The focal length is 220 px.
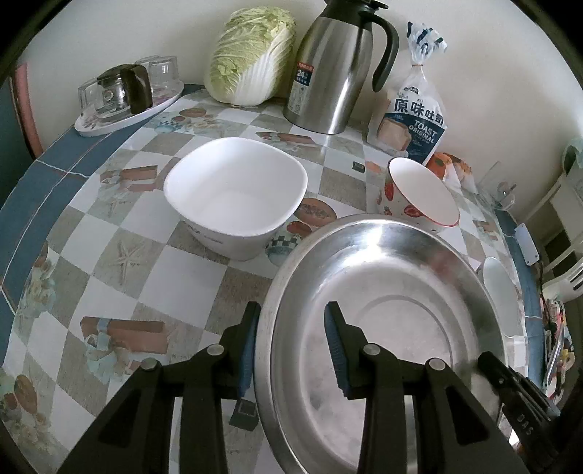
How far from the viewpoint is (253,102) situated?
34.4 centimetres

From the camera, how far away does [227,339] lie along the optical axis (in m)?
0.09

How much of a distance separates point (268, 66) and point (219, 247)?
0.32 m

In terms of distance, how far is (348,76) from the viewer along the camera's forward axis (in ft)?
0.90

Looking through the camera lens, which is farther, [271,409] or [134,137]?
[134,137]

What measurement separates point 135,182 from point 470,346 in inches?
16.46

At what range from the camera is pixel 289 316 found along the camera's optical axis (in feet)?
0.43

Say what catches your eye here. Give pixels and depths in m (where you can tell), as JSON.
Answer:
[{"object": "large steel basin", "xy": [394, 321], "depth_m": 0.158}, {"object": "tablecloth", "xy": [109, 233], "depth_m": 0.181}, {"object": "square white bowl", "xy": [235, 197], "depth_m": 0.234}, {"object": "steel thermos", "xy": [335, 69], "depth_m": 0.264}, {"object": "toast bag", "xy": [415, 117], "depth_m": 0.291}, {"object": "cabbage", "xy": [251, 58]}]

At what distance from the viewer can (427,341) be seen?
0.15 meters

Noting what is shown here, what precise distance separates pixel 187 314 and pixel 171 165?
0.20m

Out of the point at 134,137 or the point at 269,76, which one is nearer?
the point at 134,137

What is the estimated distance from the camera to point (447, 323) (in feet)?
0.54

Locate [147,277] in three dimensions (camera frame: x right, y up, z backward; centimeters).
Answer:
(-13.0, -2.4, -17.2)

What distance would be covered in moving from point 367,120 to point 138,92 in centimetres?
48.0

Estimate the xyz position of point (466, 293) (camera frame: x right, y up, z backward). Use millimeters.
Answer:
(173, -42, -168)

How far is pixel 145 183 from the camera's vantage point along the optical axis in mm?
224

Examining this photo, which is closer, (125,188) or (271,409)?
(271,409)

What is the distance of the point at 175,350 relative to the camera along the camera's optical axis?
0.15 metres
